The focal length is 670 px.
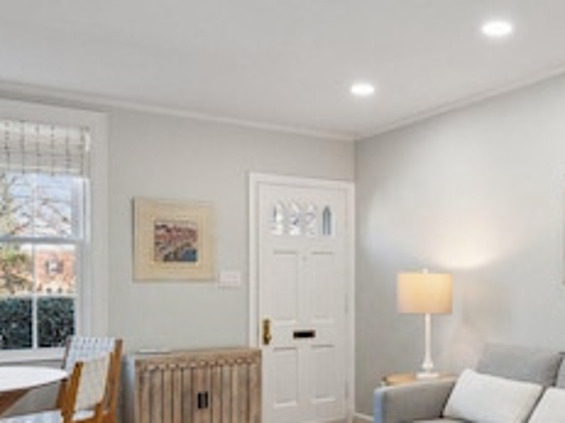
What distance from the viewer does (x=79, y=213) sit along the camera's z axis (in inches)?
204

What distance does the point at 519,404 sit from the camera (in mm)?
3288

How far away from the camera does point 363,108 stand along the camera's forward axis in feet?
16.6

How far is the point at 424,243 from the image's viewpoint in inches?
196

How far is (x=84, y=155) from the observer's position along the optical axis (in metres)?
5.17

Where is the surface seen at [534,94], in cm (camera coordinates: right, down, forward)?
(159, -74, 406)

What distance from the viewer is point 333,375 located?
575 cm

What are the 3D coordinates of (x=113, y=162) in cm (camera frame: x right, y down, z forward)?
(-112, -31, 524)

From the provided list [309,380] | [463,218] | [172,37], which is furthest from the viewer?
[309,380]

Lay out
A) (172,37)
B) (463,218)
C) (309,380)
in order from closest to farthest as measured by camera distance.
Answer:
(172,37)
(463,218)
(309,380)

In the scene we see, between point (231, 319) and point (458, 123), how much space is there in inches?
92.5

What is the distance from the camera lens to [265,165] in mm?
5670

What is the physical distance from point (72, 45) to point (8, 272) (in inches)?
67.9

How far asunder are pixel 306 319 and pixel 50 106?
2429mm

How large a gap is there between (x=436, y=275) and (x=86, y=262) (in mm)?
2464

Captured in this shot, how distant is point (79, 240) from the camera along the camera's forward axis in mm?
5139

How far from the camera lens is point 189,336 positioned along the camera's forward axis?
5.35 meters

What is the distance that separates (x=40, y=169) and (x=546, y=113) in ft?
11.1

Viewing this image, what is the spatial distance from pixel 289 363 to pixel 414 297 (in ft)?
5.25

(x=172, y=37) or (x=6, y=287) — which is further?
(x=6, y=287)

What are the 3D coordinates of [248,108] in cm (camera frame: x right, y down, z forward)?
(-19, -74, 530)

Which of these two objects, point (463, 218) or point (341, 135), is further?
point (341, 135)
